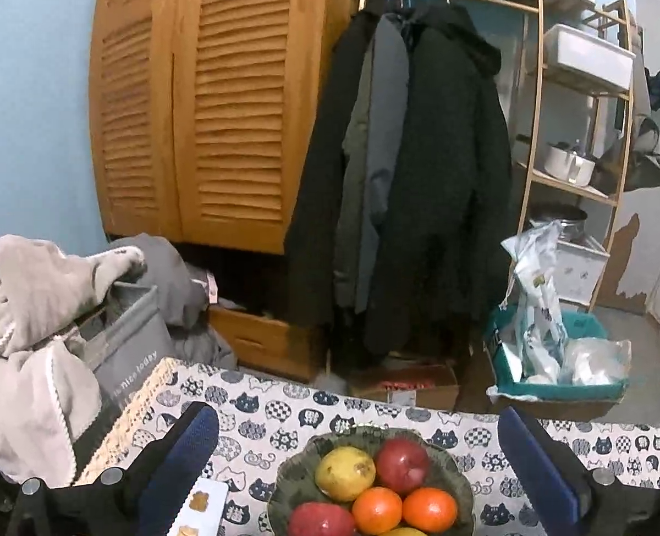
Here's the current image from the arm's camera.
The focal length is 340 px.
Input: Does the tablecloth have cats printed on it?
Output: Yes, the tablecloth has a pattern of cats on it.
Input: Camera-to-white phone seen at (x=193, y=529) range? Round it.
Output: Approx. 29 cm.
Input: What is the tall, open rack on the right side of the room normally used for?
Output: Storing household items
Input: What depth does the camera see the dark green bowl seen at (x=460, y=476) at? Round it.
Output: Approx. 33 cm.
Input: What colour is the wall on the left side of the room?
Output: The wall is light blue.
